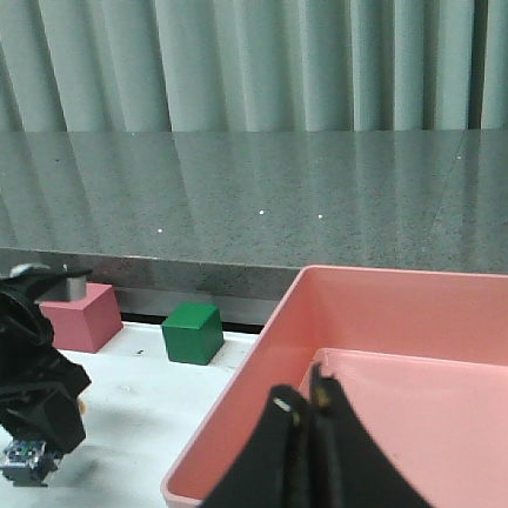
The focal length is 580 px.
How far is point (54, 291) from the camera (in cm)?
48.5
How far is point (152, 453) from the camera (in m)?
0.53
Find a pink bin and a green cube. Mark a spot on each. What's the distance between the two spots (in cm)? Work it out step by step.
Pink bin: pixel (442, 358), depth ≈ 60.5 cm
Green cube: pixel (194, 338), depth ≈ 62.7 cm
Gap across the image ≈ 26.3 cm
Depth gap = 62.7 − 60.5 = 2.2 cm
Straight-line distance = √(gap across the image² + depth gap²) = √(26.3² + 2.2²) = 26.4 cm
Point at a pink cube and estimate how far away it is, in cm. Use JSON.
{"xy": [86, 322], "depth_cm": 66.7}
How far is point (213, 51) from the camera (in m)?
1.26
